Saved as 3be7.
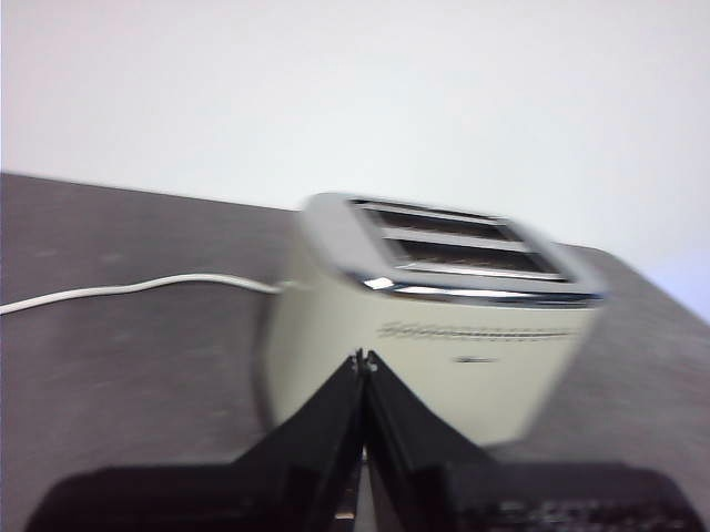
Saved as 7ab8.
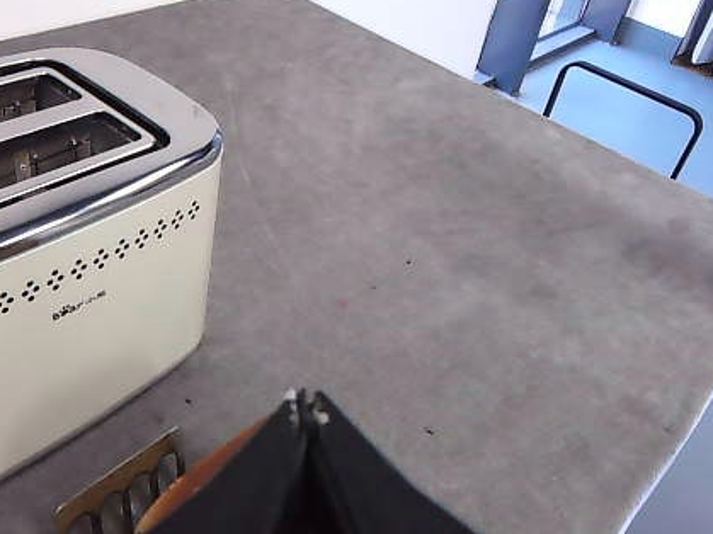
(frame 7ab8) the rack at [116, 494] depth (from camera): 16.3 inches.
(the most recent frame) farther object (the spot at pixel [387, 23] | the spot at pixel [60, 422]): The spot at pixel [387, 23].
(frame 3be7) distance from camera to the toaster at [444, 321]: 13.2 inches.
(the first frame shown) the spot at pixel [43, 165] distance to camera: 27.5 inches.
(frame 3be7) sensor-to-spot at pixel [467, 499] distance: 2.1 inches.
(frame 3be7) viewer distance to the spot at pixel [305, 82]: 29.5 inches.
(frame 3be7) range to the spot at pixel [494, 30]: 31.0 inches.
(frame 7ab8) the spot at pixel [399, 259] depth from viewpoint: 26.7 inches.
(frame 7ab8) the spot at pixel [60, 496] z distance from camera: 17.2 inches.
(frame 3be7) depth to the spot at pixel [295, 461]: 3.1 inches.
